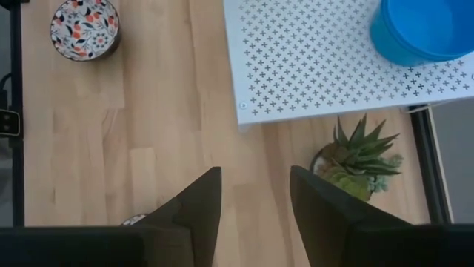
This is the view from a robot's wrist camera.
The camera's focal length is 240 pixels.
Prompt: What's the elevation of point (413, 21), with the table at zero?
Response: It's 5.8 inches up.

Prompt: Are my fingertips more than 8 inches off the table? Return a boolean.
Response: true

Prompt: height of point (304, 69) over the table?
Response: Its height is 5.3 inches.

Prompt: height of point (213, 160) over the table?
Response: Its height is 0.0 inches.

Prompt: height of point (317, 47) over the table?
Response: It's 5.3 inches up.

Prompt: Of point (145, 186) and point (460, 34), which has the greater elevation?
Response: It's point (460, 34).

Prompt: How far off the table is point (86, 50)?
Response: It's 0.6 inches up.

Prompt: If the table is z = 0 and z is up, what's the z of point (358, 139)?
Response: Its height is 3.3 inches.

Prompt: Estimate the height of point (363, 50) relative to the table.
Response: Its height is 5.3 inches.

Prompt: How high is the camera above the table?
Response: It's 17.3 inches up.

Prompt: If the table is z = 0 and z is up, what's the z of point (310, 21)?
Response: Its height is 5.3 inches.

